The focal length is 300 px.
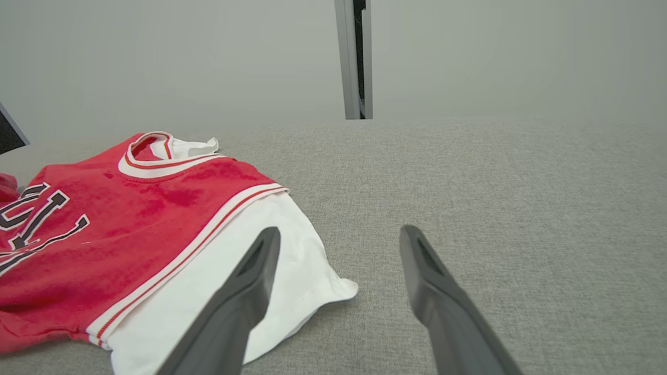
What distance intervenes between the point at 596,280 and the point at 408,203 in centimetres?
12.7

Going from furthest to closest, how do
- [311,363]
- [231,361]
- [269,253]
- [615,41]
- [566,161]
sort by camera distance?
1. [615,41]
2. [566,161]
3. [311,363]
4. [269,253]
5. [231,361]

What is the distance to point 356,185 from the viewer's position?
0.264 m

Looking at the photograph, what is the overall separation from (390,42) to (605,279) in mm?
571

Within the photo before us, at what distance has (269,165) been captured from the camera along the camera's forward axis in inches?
12.21

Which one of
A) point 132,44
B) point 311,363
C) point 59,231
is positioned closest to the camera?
point 311,363

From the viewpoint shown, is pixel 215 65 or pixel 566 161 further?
pixel 215 65

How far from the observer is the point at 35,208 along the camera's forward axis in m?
0.236

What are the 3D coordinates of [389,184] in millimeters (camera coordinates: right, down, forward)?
(49, -3, 262)

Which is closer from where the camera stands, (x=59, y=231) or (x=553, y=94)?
(x=59, y=231)

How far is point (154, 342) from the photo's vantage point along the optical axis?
0.515 feet

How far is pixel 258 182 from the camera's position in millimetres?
253

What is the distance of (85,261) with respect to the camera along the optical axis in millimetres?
193

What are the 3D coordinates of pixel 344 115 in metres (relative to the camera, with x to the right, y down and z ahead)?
(0.027, -0.170, 0.711)

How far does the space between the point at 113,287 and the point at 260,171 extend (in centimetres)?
15.6

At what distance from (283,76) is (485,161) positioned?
1.715 ft

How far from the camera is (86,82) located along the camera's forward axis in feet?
2.450

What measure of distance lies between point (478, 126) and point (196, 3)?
605mm

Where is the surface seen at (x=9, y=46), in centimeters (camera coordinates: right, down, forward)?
(-80.1, -35.0, 71.6)

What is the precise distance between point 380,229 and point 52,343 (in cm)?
22.2

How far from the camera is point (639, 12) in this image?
50.9 centimetres

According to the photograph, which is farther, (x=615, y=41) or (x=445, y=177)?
(x=615, y=41)

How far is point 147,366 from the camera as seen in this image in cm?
14.7
